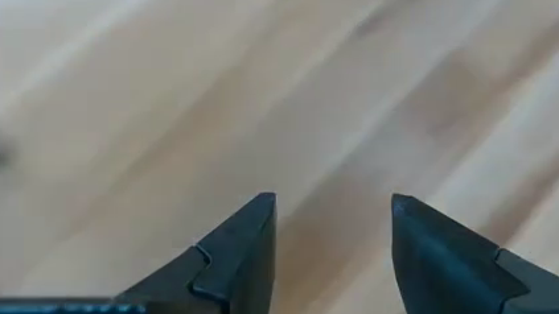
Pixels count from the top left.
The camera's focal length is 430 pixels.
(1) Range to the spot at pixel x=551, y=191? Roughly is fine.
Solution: 20cm
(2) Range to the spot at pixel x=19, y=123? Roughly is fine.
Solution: 20cm
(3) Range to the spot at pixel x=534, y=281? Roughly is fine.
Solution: 6cm
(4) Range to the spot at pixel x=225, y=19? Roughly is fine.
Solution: 22cm
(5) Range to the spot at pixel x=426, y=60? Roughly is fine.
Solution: 22cm
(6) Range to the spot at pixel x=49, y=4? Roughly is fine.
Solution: 21cm
